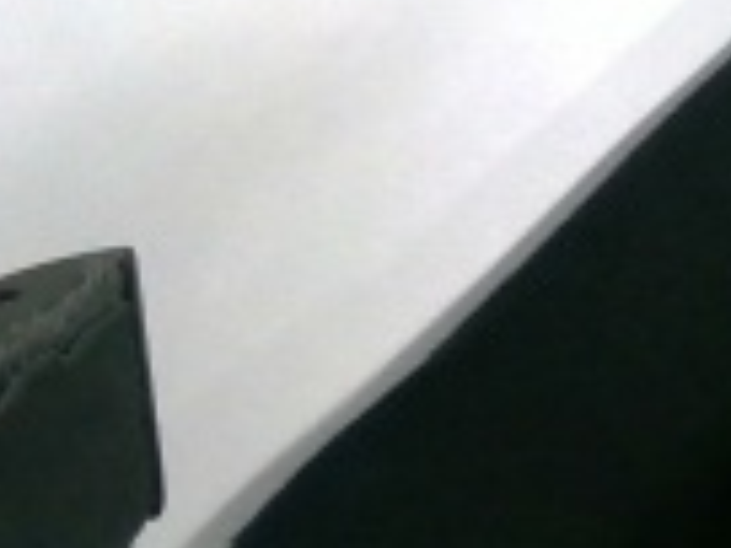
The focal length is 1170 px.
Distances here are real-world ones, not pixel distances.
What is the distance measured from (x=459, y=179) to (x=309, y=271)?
25mm

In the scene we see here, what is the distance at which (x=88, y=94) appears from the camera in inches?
6.38

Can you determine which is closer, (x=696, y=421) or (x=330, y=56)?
(x=696, y=421)

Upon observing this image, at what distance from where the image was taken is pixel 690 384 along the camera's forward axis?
145mm

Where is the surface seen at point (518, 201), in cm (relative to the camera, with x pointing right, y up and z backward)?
(2.1, 1.0, -16.0)

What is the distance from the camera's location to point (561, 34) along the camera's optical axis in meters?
0.175

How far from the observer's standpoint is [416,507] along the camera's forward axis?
133 millimetres

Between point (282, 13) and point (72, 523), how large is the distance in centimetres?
10.2

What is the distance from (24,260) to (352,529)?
0.052 metres

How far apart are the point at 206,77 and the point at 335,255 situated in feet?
0.104

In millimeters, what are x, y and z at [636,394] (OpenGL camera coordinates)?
(34, -15, -144)

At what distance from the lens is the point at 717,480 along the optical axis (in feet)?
0.458

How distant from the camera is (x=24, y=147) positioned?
15.7cm

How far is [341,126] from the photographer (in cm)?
16.3

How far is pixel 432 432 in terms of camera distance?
13.7cm

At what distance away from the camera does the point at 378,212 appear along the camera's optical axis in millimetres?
157

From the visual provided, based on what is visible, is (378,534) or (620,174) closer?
(378,534)

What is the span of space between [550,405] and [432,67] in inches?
2.18

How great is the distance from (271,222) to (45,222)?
26 millimetres

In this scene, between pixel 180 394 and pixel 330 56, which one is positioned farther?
pixel 330 56

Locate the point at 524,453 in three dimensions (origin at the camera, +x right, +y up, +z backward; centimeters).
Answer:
(1.9, -2.1, -13.8)
